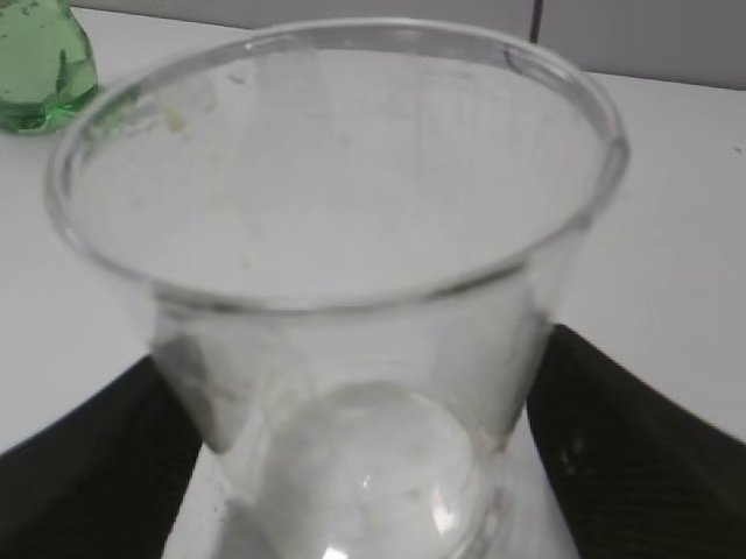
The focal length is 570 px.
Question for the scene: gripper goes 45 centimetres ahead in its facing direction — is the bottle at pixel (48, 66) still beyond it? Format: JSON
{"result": false}

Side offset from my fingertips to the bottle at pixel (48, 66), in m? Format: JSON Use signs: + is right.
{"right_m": -0.145}

